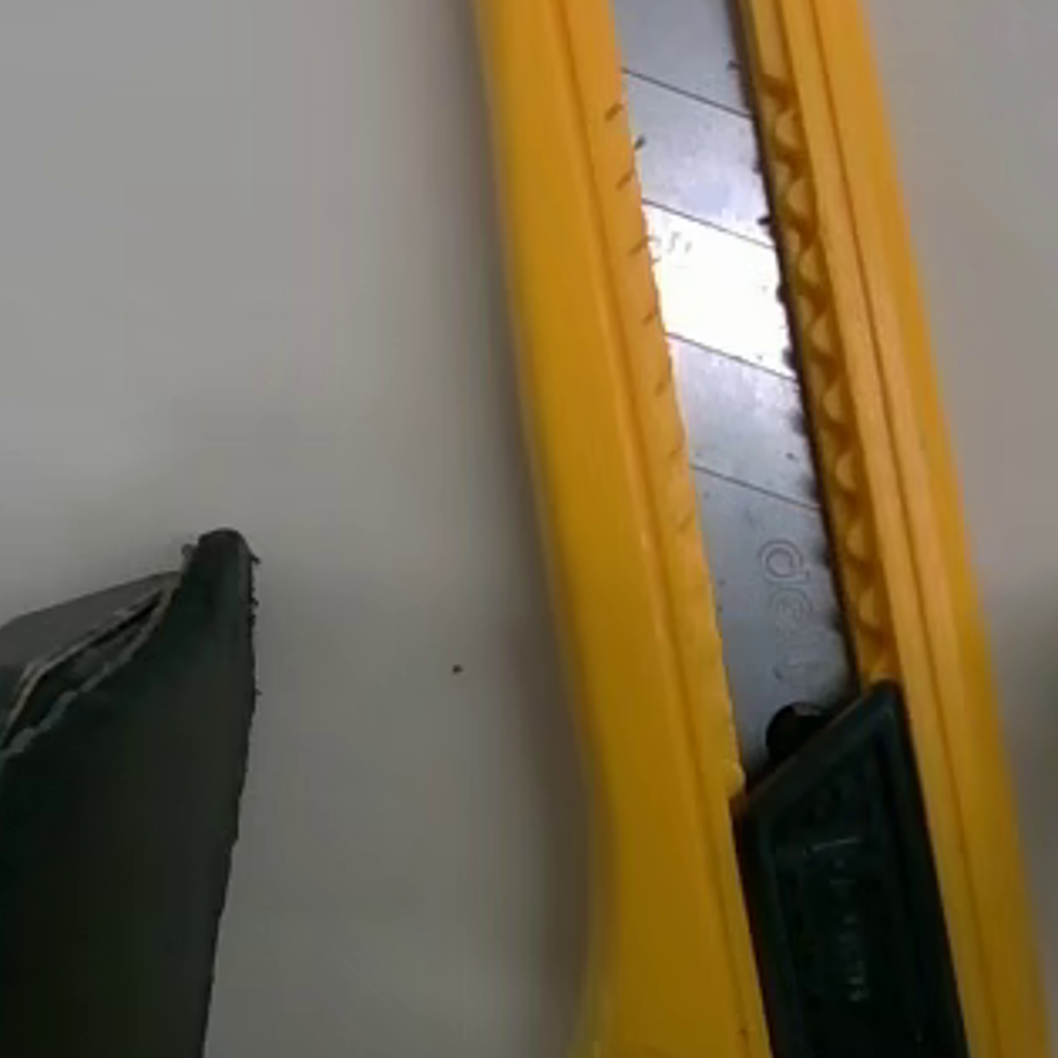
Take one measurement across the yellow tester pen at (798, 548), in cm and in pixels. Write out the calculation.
Real size ~ 2.9 cm
Opposite edges: (552, 571), (963, 534)
Size in the image = sqrt((963 - 552)**2 + (571 - 534)**2) = 413 px
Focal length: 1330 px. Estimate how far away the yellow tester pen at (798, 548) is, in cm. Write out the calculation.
Distance from the camera = focal length * real size / size in the image = 1330 * 2.9 / 413 = 9.3 cm
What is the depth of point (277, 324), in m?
0.101
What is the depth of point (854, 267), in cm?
9.4
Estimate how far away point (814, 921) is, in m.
0.090
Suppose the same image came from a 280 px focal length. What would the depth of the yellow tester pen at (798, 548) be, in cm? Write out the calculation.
Distance from the camera = focal length * real size / size in the image = 280 * 2.9 / 413 = 2.0 cm
